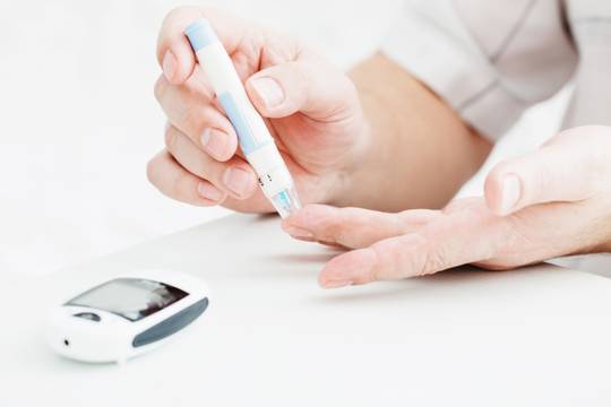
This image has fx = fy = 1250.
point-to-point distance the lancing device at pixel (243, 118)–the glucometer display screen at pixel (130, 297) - 11.6 cm
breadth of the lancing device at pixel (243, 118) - 1.3 cm
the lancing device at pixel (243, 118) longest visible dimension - 10.6 cm
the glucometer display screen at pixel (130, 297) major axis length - 5.4 cm
